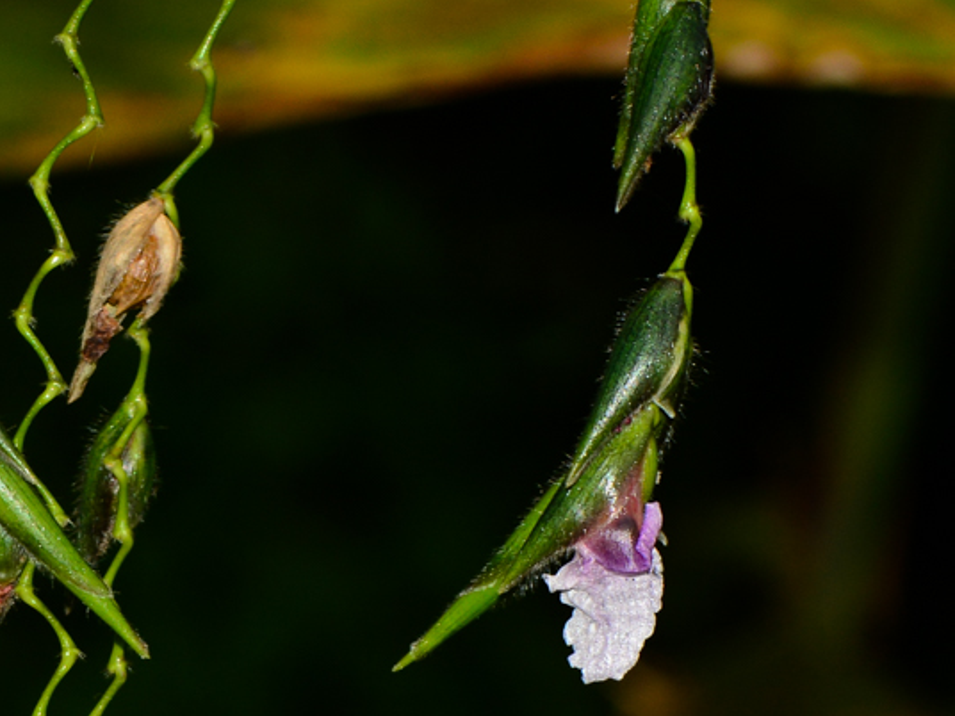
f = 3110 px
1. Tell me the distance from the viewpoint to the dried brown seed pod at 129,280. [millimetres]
About 204mm from the camera.
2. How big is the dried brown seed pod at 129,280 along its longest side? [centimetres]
I make the dried brown seed pod at 129,280 about 1.4cm.
